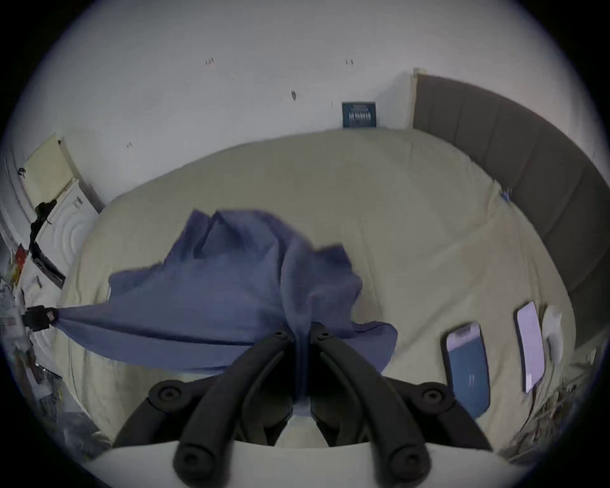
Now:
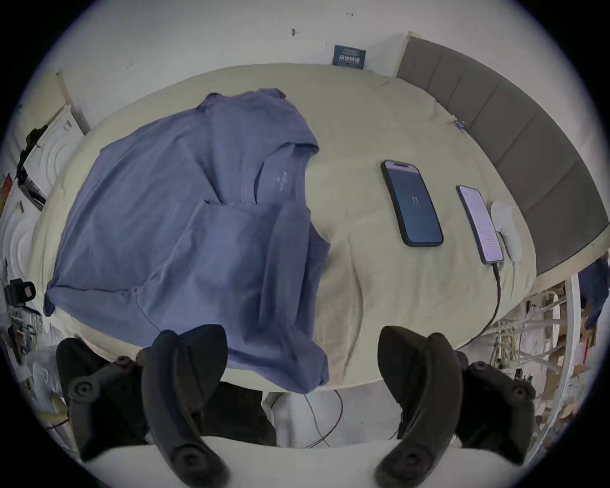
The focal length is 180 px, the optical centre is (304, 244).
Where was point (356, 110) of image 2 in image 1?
[403, 230]
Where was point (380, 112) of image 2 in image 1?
[430, 223]
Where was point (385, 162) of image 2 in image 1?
[446, 337]
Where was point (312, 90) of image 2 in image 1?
[338, 193]
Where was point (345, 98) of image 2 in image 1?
[383, 204]
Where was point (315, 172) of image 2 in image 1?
hidden
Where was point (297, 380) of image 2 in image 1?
out of view
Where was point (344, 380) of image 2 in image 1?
out of view
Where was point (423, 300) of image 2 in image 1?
out of view
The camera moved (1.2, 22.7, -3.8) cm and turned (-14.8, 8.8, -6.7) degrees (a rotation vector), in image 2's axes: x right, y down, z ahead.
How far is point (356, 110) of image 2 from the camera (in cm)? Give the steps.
Same point in image 1: (403, 230)
Lens distortion: too large to triangulate
Depth ≈ 32.8 cm
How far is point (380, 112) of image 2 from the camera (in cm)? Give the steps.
Same point in image 1: (430, 223)
Lens distortion: too large to triangulate
Depth ≈ 33.3 cm
